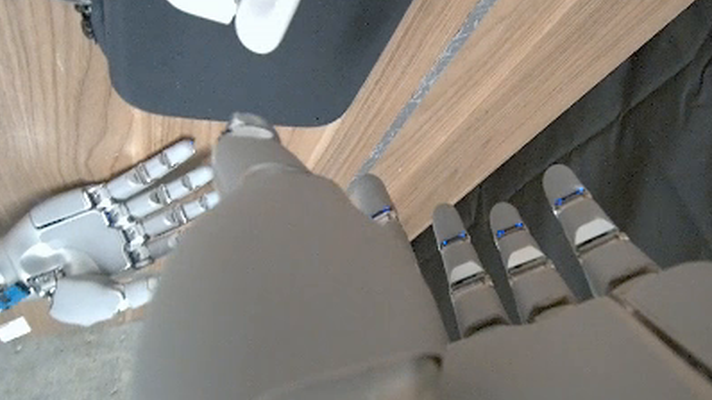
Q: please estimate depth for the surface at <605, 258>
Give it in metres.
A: 0.090 metres
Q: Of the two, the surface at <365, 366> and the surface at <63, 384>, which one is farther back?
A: the surface at <63, 384>
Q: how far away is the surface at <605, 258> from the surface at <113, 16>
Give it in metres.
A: 0.232 metres
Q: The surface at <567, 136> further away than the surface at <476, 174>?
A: no
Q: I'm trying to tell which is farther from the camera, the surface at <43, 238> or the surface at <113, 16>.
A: the surface at <43, 238>
